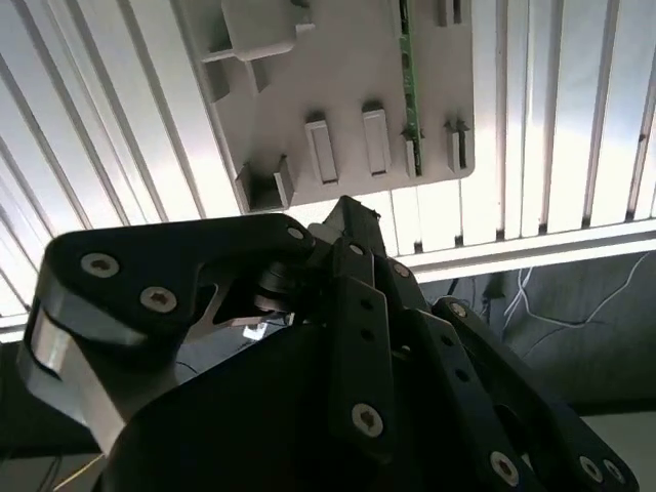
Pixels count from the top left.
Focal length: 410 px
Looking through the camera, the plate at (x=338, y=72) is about 32 cm away.
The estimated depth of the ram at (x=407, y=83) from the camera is 31 cm.
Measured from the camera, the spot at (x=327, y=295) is 10 cm away.
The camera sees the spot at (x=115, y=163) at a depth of 37 cm.
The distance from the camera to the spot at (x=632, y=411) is 170 cm.
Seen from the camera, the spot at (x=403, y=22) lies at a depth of 28 cm.
